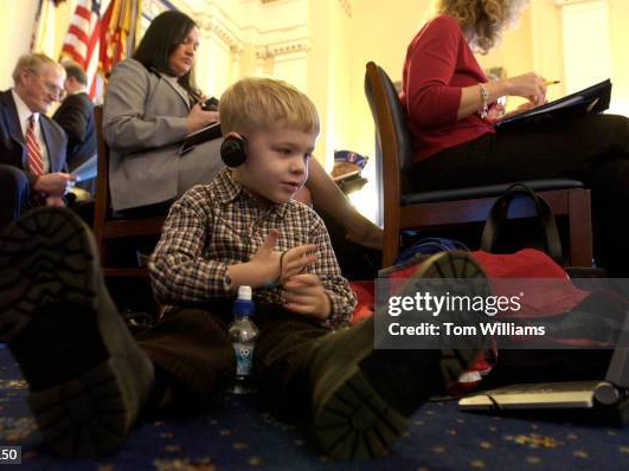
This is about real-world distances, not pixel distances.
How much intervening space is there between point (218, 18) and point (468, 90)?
417cm

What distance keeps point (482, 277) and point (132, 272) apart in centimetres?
133

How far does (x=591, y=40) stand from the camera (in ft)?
14.2

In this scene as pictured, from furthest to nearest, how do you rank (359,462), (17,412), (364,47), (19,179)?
(364,47) > (19,179) > (17,412) > (359,462)

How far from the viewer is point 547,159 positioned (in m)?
1.27

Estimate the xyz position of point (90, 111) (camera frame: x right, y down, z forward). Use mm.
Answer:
(-1165, -644, 2683)

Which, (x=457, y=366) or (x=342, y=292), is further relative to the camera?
(x=342, y=292)

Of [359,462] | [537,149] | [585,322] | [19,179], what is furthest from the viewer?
[19,179]

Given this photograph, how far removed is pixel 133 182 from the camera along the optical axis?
151cm

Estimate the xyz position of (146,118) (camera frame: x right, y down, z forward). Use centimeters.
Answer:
(-51, -35, 157)

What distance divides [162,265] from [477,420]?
49 centimetres

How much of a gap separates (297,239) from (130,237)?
34.1 inches

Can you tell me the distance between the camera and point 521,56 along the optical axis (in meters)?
4.89

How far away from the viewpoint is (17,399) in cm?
73

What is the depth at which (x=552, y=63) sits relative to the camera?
14.7 feet

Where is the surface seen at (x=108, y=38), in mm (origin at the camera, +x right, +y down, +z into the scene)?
(-1404, -1342, 3513)

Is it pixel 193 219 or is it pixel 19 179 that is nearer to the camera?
pixel 193 219

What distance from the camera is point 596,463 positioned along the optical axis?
511mm

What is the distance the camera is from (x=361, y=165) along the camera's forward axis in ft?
8.02

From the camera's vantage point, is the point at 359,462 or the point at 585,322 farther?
the point at 585,322

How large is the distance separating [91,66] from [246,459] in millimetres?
3423

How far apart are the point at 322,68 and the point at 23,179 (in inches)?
148

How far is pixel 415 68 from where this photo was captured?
55.5 inches
